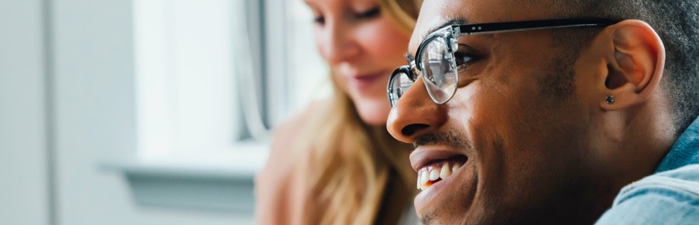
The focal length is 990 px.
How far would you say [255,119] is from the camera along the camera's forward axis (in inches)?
85.5

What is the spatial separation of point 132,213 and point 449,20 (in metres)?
1.37

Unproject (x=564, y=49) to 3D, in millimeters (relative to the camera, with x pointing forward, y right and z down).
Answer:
(738, 160, -47)

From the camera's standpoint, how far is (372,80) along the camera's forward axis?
55.2 inches

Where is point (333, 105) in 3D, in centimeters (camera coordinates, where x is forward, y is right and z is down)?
(159, -3, -1)

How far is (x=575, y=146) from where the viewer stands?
74cm

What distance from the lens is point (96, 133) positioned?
6.55ft

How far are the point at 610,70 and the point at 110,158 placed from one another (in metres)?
1.43

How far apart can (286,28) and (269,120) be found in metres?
0.21

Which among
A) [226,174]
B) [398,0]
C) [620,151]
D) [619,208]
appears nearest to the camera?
[619,208]

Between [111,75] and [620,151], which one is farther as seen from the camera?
[111,75]

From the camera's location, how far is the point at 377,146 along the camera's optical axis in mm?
1552

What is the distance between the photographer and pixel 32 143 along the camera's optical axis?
2.04 meters

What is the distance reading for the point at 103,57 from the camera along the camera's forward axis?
6.41 feet

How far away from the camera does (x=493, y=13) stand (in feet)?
2.50

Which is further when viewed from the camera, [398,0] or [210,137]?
[210,137]

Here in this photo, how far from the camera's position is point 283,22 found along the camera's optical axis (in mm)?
2184

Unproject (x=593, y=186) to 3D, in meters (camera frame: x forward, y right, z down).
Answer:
(0.74, 0.18, 0.06)

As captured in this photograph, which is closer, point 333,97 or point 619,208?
point 619,208

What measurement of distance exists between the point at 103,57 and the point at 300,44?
1.45 ft

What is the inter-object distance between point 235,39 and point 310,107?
1.62ft

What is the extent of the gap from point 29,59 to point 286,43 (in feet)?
1.81

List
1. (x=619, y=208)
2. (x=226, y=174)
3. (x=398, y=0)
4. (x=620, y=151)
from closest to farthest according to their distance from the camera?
(x=619, y=208) < (x=620, y=151) < (x=398, y=0) < (x=226, y=174)
